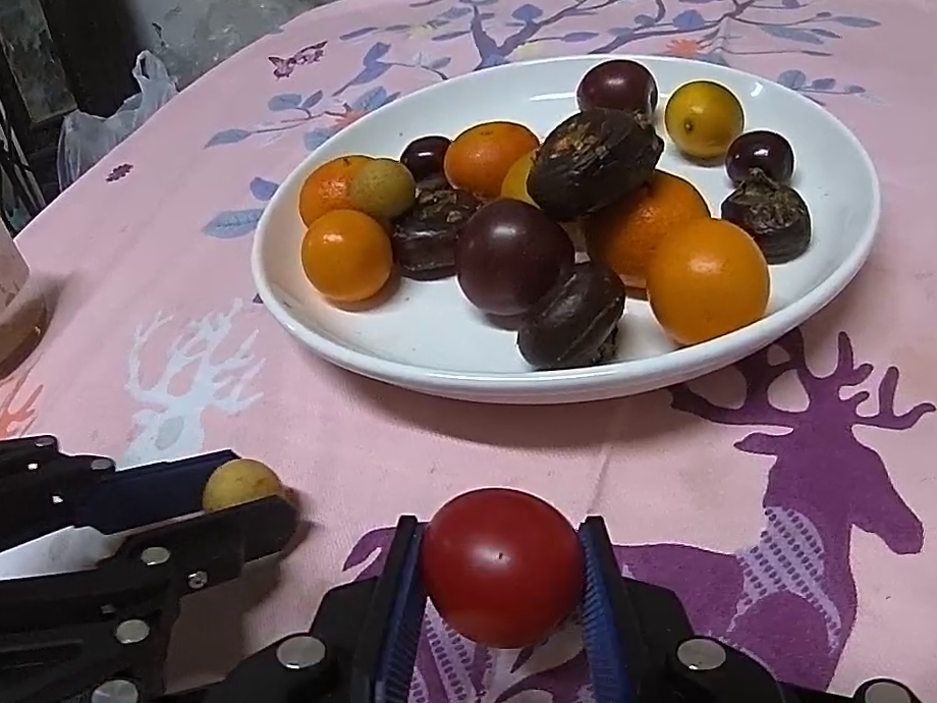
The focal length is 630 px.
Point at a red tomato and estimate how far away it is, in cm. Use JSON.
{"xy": [501, 564], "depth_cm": 10.5}
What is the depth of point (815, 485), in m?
0.160
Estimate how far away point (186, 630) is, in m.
0.168
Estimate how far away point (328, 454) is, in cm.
20.3
